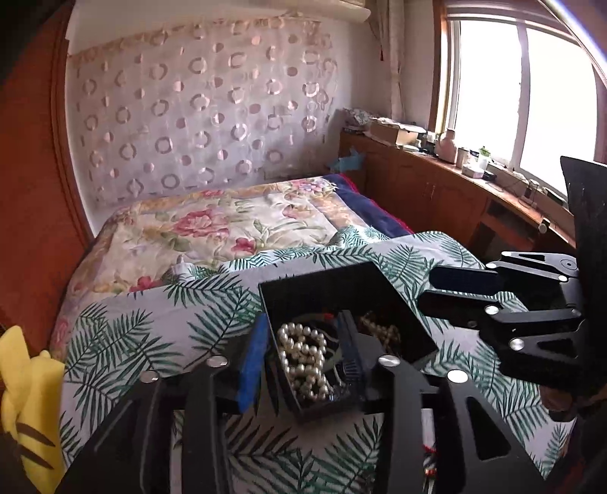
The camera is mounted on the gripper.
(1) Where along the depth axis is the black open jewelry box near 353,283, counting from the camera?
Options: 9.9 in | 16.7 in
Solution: 9.9 in
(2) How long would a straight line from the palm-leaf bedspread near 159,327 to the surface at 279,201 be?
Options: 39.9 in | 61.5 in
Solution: 39.9 in
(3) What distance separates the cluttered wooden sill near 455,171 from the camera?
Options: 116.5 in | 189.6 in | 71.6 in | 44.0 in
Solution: 44.0 in
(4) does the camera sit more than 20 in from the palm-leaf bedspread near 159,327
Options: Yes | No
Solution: No
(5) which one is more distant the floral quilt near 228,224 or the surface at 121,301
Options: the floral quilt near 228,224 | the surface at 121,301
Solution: the floral quilt near 228,224
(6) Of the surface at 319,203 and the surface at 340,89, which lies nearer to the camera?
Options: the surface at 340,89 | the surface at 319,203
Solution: the surface at 319,203
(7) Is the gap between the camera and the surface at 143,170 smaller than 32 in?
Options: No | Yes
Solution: No
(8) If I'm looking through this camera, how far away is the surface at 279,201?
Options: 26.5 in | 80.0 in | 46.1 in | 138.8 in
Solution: 46.1 in
